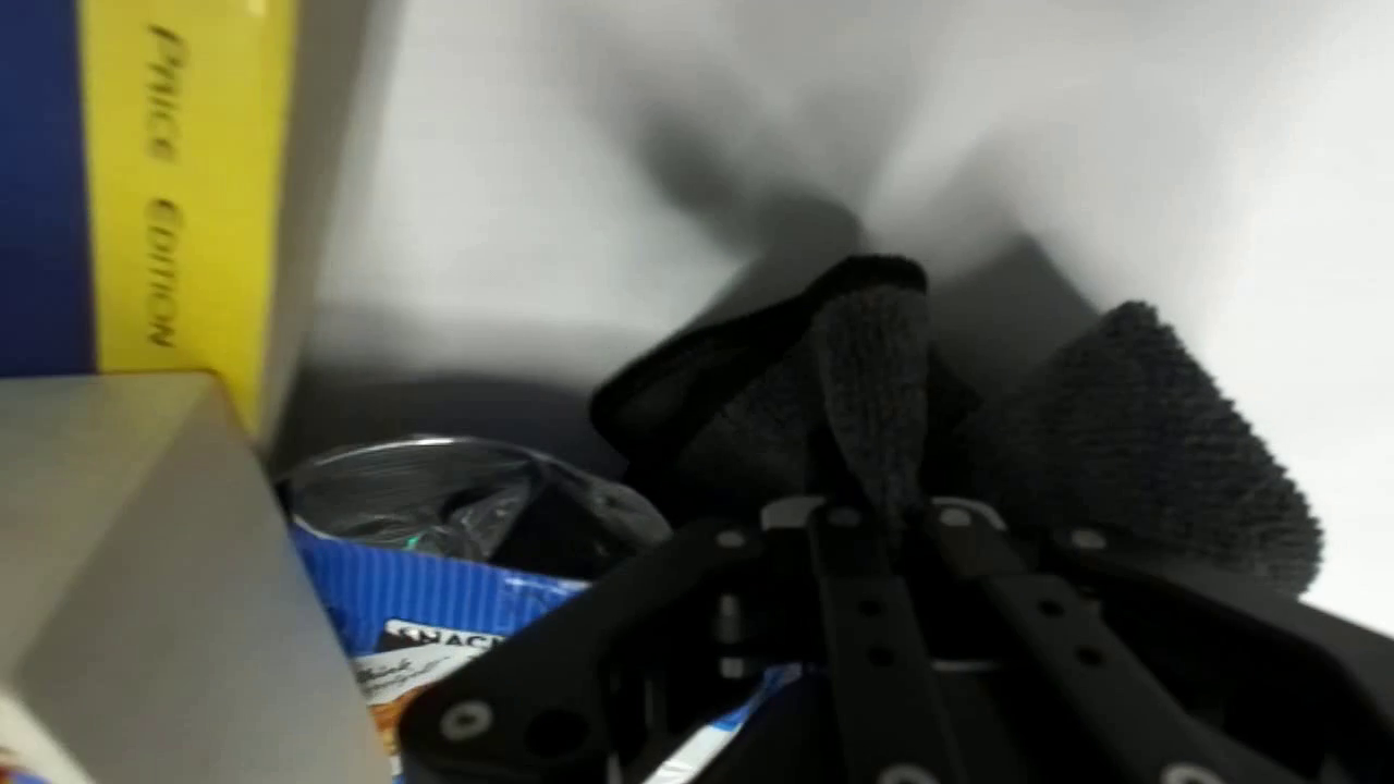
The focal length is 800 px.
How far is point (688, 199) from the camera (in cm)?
16.7
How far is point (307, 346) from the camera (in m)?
0.18
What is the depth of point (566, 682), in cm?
9.0
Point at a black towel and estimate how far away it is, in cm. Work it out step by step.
Location: (801, 399)
Edge pixels: (623, 371), (1262, 445)
Apparent span = sqrt((1262 - 623)**2 + (445 - 371)**2) = 643 px
Physical span ~ 13.0 cm
Distance from the camera = focal length * physical span / apparent span = 800 * 13.0 / 643 = 16.2 cm
